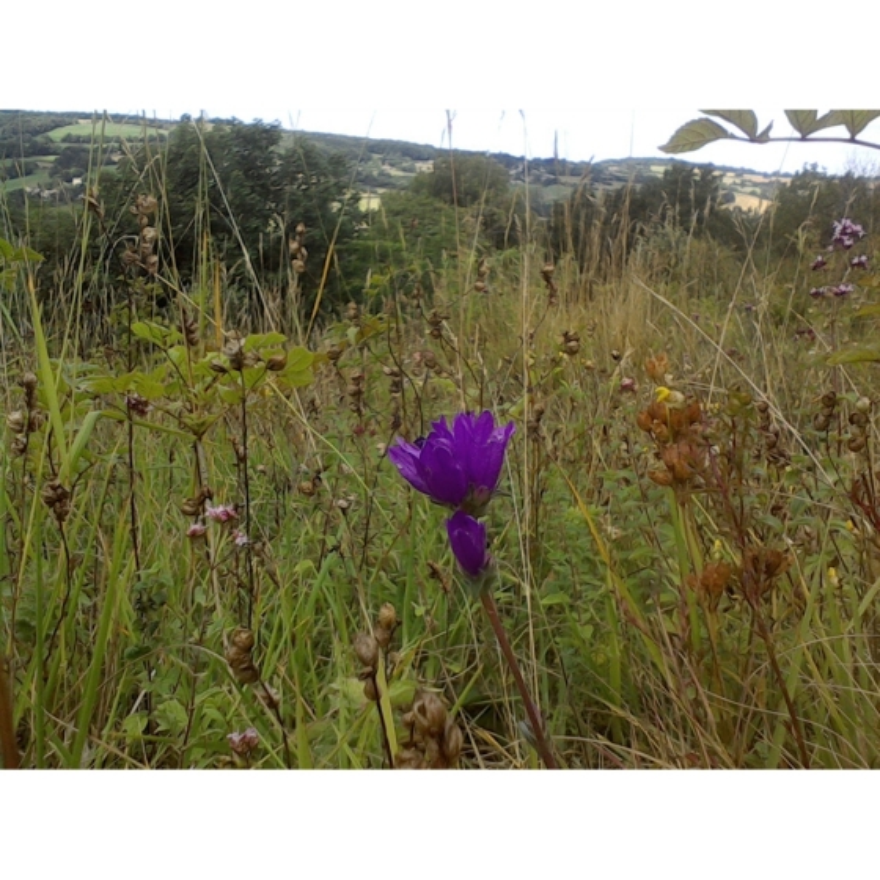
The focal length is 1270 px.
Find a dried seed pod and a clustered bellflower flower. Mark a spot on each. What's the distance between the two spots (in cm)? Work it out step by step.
Dried seed pod: pixel (242, 656), depth ≈ 37.8 cm
Clustered bellflower flower: pixel (459, 478), depth ≈ 37.8 cm
Offset in the image plane ≈ 8.3 cm
Depth offset = 37.8 - 37.8 = 0.0 cm
Straight-line distance = sqrt(offset in the image plane^2 + depth offset^2) = sqrt(8.3^2 + 0.0^2) = 8.3 cm
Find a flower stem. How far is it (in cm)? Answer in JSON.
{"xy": [519, 681], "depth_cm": 36.8}
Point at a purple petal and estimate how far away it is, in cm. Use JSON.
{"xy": [469, 542], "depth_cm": 37.0}
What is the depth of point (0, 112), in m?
0.55
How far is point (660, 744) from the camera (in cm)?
48.3
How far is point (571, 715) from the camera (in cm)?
52.2
